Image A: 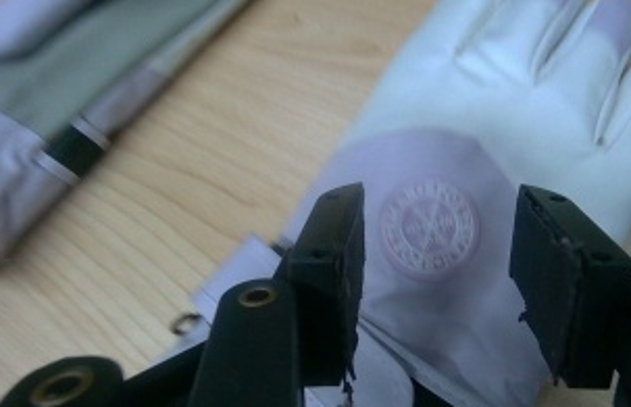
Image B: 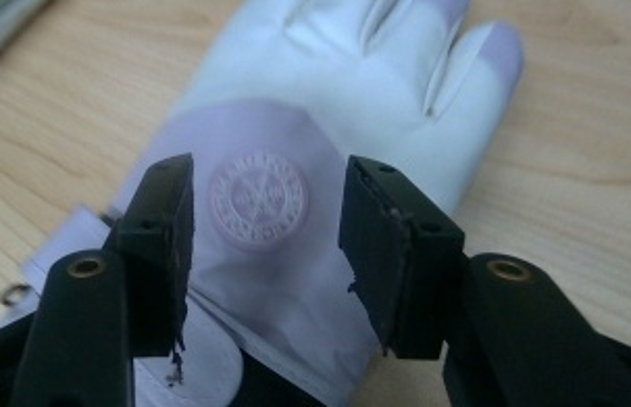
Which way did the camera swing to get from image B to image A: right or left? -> Left.
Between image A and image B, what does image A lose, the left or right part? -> Right.
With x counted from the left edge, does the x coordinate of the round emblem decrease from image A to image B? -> Yes.
